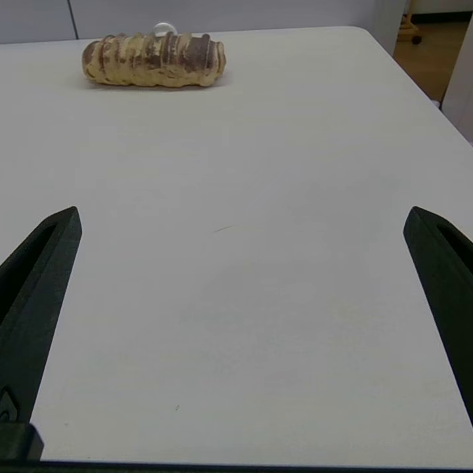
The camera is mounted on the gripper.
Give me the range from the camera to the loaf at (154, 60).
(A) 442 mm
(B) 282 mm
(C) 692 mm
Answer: A
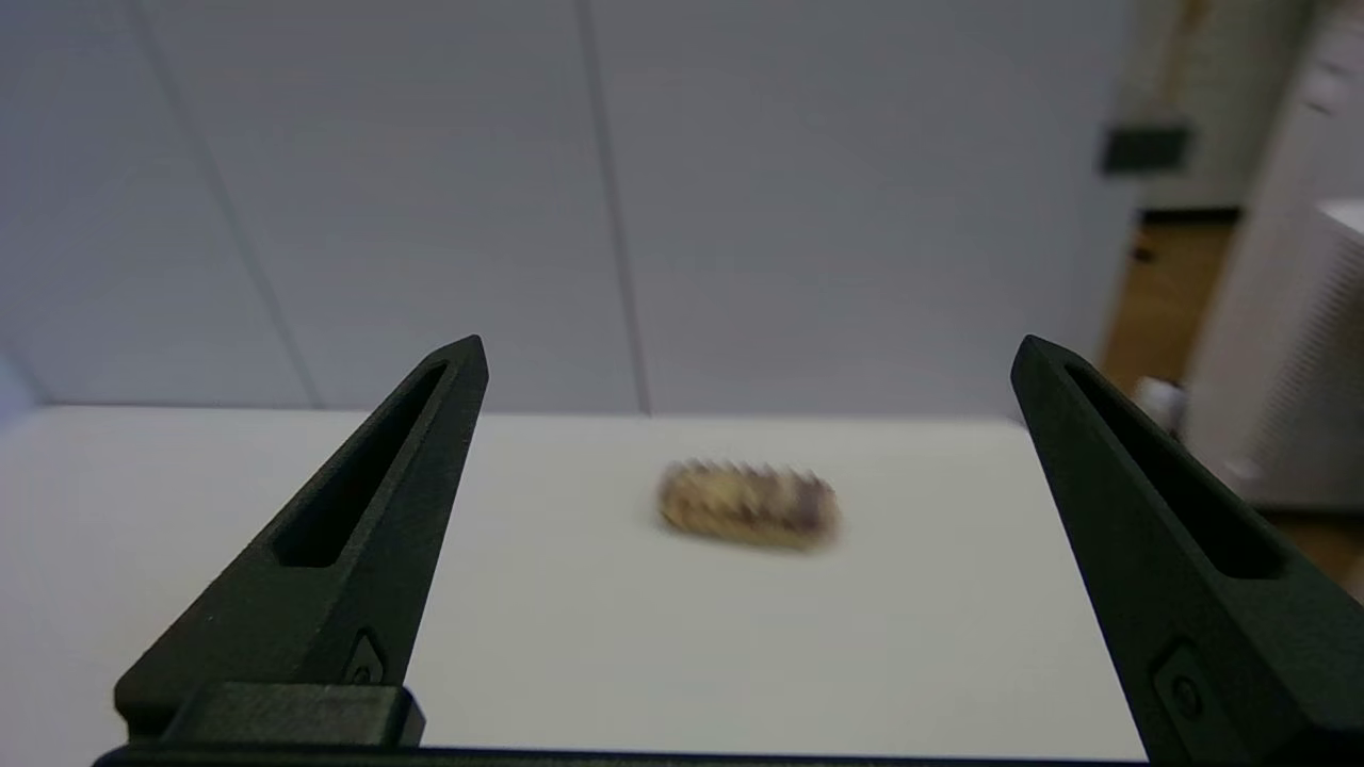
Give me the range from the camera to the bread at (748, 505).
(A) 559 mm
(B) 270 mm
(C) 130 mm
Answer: A
